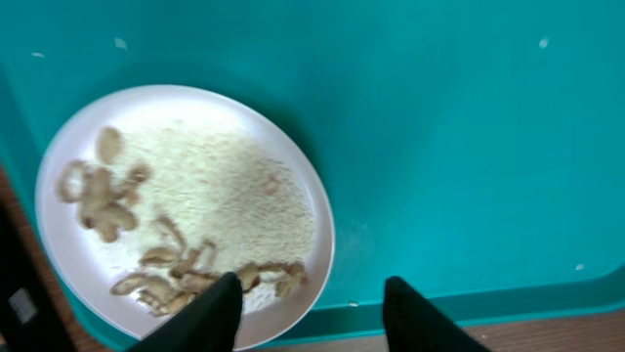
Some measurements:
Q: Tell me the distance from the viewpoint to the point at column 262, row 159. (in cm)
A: Approx. 19.8 centimetres.
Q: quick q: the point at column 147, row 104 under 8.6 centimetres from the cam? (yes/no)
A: No.
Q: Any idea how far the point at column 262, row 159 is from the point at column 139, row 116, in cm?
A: Approx. 8.0 centimetres.
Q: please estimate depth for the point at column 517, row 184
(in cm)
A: Approx. 20.4 centimetres.
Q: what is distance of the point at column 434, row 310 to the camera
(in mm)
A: Approx. 71 millimetres.
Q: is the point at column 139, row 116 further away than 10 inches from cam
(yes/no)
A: No.
